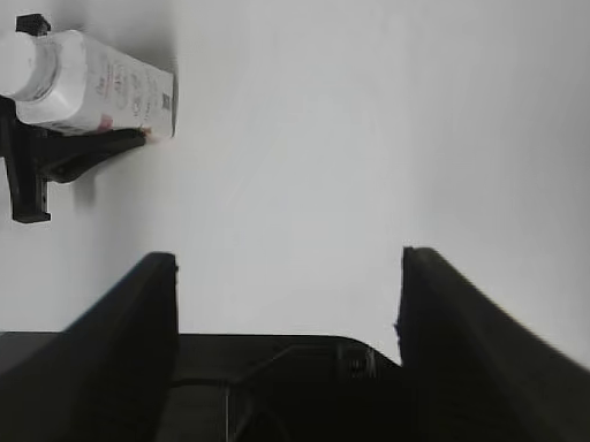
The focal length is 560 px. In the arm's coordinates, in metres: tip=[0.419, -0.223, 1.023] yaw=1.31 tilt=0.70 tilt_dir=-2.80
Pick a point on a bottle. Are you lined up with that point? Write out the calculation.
Bottle: at (69, 84)
Where the gripper would land, going straight down: (459, 261)
Error right in the image ~ -0.207 m
Error up in the image ~ 0.109 m
Image right, in the arm's axes = (cos(yaw), sin(yaw)) = (cos(1.31), sin(1.31)) = (0.258, 0.966)
Image up, in the arm's axes = (-sin(yaw), cos(yaw)) = (-0.966, 0.258)
Move = error right * image right + error up * image up = -0.207 * (0.258, 0.966) + 0.109 * (-0.966, 0.258) = (-0.159, -0.172) m
Target = tip + move = (0.419, -0.223) + (-0.159, -0.172) = (0.260, -0.395) m
Distance to move = sqrt((-0.159)**2 + (-0.172)**2) = 0.234 m
Lined up (within 0.02 m)? 0.234 >= 0.02, so no
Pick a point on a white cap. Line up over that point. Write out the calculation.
White cap: at (23, 63)
Where the gripper would land, going straight down: (459, 261)
Error right in the image ~ -0.221 m
Error up in the image ~ 0.118 m
Image right, in the arm's axes = (cos(yaw), sin(yaw)) = (cos(1.31), sin(1.31)) = (0.258, 0.966)
Image up, in the arm's axes = (-sin(yaw), cos(yaw)) = (-0.966, 0.258)
Move = error right * image right + error up * image up = -0.221 * (0.258, 0.966) + 0.118 * (-0.966, 0.258) = (-0.171, -0.183) m
Target = tip + move = (0.419, -0.223) + (-0.171, -0.183) = (0.248, -0.406) m
Distance to move = sqrt((-0.171)**2 + (-0.183)**2) = 0.250 m
Lined up to begin with (within 0.02 m)? 0.250 >= 0.02, so no
